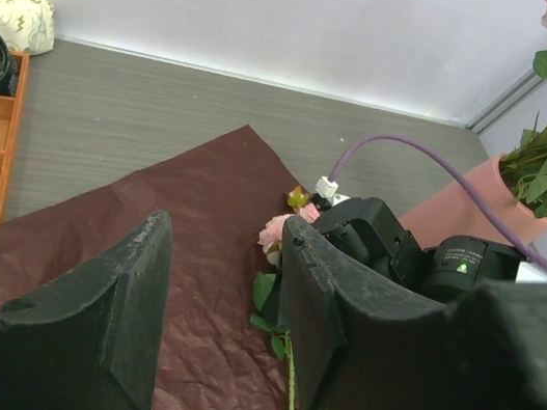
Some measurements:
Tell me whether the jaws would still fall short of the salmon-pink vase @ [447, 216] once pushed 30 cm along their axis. No
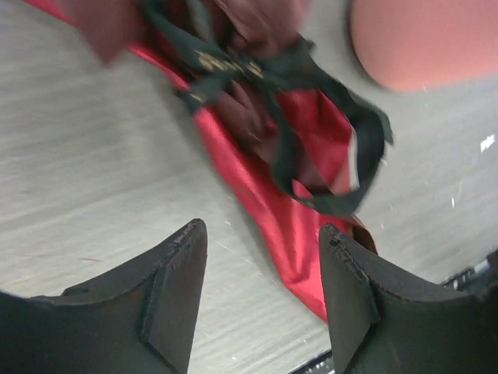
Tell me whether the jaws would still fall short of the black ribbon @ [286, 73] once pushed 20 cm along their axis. No
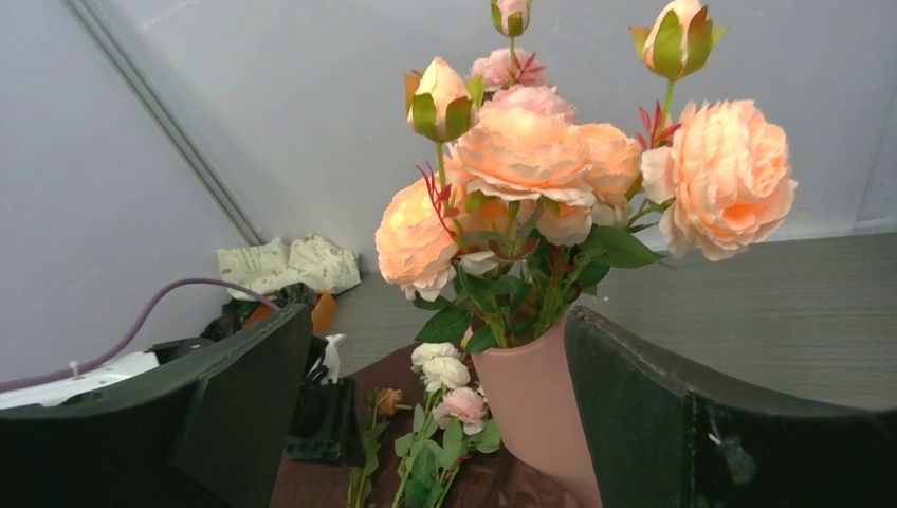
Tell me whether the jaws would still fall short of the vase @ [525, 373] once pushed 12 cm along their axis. No
